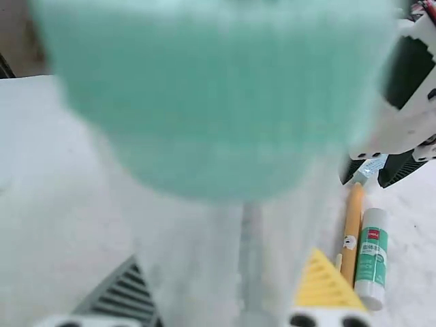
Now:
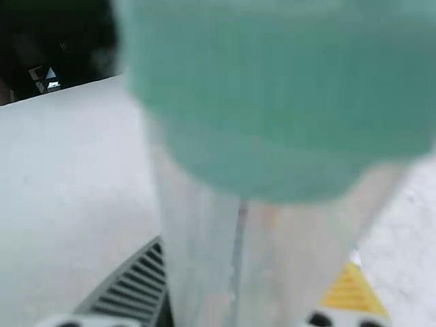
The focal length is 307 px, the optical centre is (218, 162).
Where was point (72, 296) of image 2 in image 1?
[100, 275]
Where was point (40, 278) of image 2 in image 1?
[72, 251]
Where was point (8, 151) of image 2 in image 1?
[58, 122]
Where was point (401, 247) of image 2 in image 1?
[433, 297]
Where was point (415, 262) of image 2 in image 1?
out of view
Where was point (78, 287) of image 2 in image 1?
[106, 267]
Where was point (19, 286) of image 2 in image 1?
[51, 254]
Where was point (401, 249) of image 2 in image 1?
[433, 299]
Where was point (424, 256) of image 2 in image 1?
out of view
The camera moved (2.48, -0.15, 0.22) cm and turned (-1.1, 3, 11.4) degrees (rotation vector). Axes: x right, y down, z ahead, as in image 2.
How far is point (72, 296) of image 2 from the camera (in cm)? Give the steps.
In image 1: (100, 275)
Lens distortion: small
Corrected for the turn = (100, 275) rotated by (1.1, -3, -11.4) degrees = (107, 293)
Parallax in x = 107 - 72 = 35 px
Pixels from centre = 107 - 218 = -111 px
Depth = (focal length * move right - pixels from centre * move ahead) / parallax = (307 * 2.48 - (-111) * 0.22) / 35 = (761.36 - (-24.42)) / 35 = 785.78 / 35 = 22.5 cm
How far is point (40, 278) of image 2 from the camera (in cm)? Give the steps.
In image 1: (72, 251)
Lens distortion: small
Corrected for the turn = (72, 251) rotated by (1.1, -3, -11.4) degrees = (73, 276)
Parallax in x = 73 - 40 = 33 px
Pixels from centre = 73 - 218 = -145 px
Depth = (focal length * move right - pixels from centre * move ahead) / parallax = (307 * 2.48 - (-145) * 0.22) / 33 = (761.36 - (-31.9)) / 33 = 793.26 / 33 = 24.0 cm
